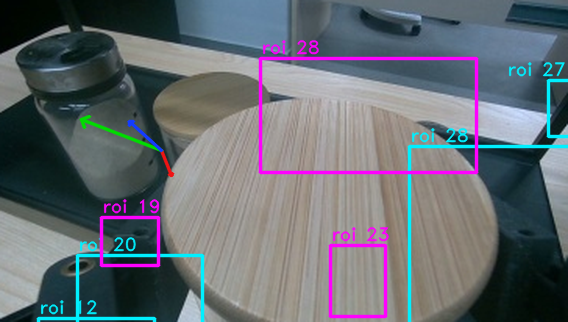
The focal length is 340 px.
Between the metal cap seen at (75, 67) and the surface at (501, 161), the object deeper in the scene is the surface at (501, 161).
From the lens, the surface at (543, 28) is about 117 cm away.
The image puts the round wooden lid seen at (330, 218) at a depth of 7 cm.
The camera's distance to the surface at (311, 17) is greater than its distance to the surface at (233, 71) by 130 cm.
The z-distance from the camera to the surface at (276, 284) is 6 cm.
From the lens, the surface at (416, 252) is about 6 cm away.
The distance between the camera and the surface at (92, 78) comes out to 19 cm.
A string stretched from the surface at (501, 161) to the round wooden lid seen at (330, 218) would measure 28 cm.
